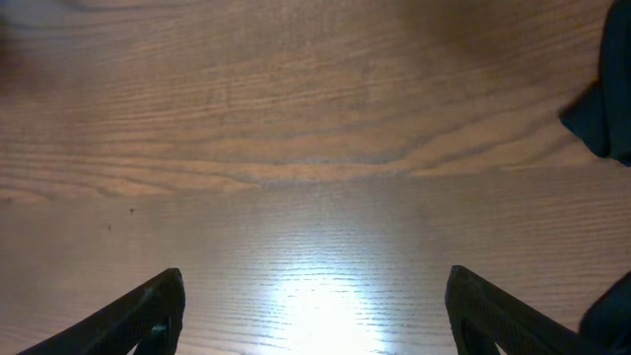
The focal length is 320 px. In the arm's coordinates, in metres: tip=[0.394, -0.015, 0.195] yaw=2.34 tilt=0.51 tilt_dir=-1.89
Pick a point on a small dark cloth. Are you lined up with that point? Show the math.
Small dark cloth: pixel (596, 117)
Going straight down, the gripper lands at: (369, 218)
Error right in the picture ≈ 0.171 m
Error up in the picture ≈ 0.083 m
Picture right, in the arm's axes = (cos(yaw), sin(yaw)) = (cos(2.34), sin(2.34)) = (-0.696, 0.718)
Picture up, in the arm's axes = (-sin(yaw), cos(yaw)) = (-0.718, -0.696)
Move = error right × picture right + error up × picture up = 0.171 × (-0.696, 0.718) + 0.083 × (-0.718, -0.696) = (-0.179, 0.065) m
Target = tip + move = (0.394, -0.015) + (-0.179, 0.065) = (0.215, 0.050) m
Length of the move = √((-0.179)² + 0.065²) = 0.190 m
Lined up (within 0.02 m)? 0.190 ≥ 0.02, so no
